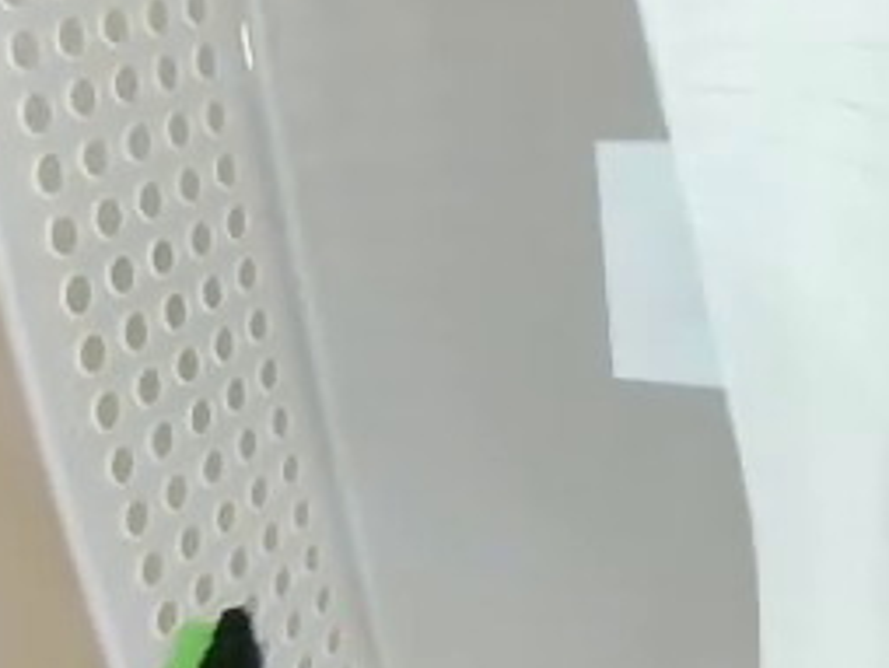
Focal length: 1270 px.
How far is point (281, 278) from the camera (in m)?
0.280
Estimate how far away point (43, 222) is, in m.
0.220
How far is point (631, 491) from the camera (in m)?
0.269
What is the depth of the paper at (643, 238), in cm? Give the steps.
Physical size ≈ 4.9 cm
Opposite edges: (628, 146), (668, 384)
Size in the image = sqrt((668 - 628)^2 + (384 - 146)^2) = 241 px
Distance = focal length * physical size / size in the image = 1270 * 4.9 / 241 = 25.8 cm
